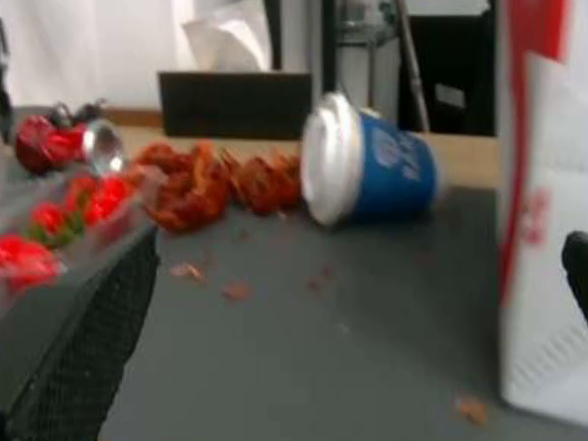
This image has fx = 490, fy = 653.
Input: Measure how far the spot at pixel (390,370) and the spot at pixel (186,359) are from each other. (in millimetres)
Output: 121
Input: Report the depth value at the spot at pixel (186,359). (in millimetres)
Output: 297
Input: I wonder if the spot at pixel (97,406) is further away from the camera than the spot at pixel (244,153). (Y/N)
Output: N.
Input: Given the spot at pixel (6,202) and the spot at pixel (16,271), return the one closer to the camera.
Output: spot at pixel (16,271)
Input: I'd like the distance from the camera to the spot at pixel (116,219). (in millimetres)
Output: 422
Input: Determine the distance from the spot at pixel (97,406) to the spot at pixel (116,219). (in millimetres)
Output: 348
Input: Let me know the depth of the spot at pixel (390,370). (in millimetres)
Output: 276
